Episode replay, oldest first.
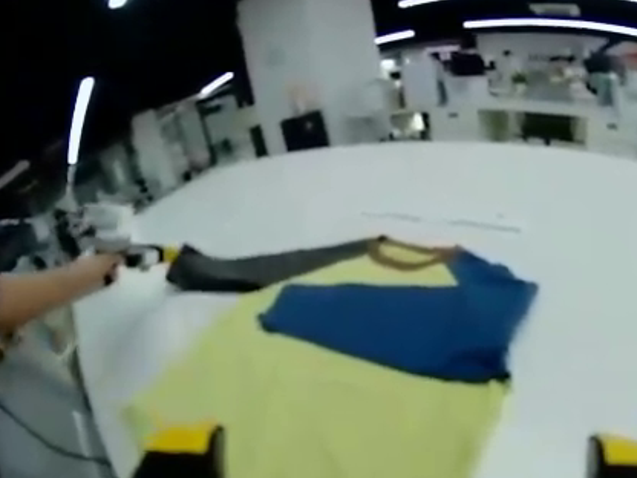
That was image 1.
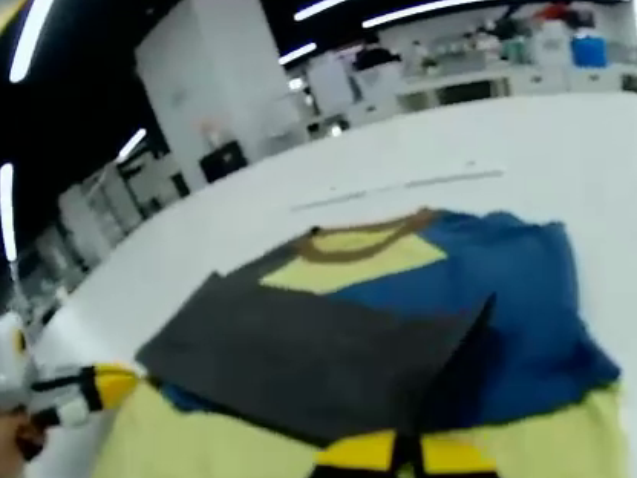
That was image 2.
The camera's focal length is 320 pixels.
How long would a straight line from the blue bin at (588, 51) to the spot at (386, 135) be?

203.8 centimeters

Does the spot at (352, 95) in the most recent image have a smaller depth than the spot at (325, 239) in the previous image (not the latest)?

nope

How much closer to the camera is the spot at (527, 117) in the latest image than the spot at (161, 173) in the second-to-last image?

482.4 centimeters

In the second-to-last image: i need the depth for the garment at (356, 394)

25.3 centimeters

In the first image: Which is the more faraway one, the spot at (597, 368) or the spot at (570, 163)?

the spot at (570, 163)

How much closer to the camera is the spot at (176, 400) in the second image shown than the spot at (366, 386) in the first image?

5.2 centimeters

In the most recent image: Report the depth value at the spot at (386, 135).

72.1 centimeters

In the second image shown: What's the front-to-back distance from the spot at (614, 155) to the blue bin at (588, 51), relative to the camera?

109.7 centimeters

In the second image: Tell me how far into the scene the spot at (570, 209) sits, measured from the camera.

20.6 centimeters

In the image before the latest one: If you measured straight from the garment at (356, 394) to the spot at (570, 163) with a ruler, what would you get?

79.5 centimeters

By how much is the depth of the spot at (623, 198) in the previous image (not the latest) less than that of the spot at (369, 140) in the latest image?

33.2 centimeters

